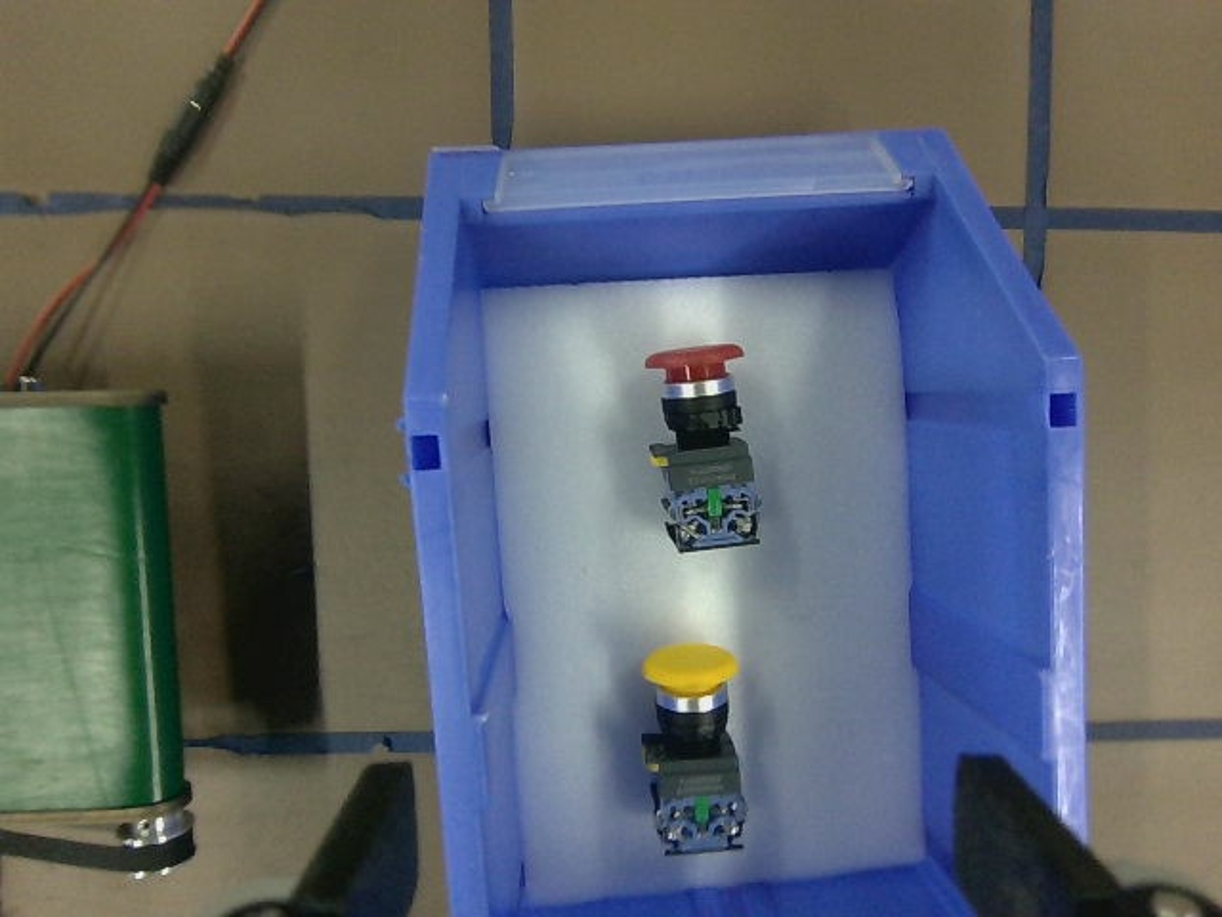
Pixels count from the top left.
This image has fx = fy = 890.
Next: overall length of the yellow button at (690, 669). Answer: ~3.9 cm
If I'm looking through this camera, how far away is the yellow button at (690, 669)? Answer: ~37.1 cm
